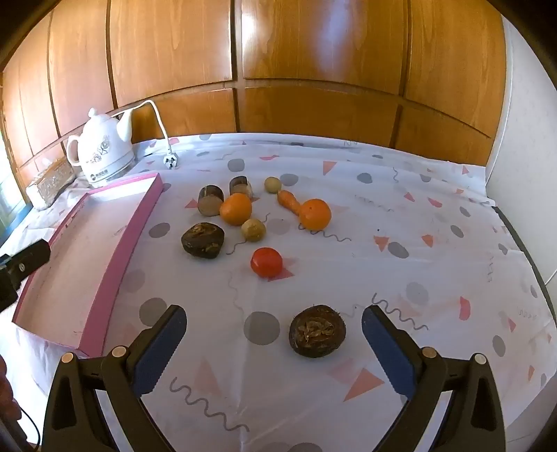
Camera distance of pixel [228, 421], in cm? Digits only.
10.9

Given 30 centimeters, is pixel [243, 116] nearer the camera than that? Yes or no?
no

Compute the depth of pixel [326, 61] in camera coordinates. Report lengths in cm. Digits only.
32.8

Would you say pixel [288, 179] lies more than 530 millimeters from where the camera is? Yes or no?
no

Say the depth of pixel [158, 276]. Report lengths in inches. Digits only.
7.9

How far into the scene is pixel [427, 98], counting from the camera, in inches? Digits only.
13.0

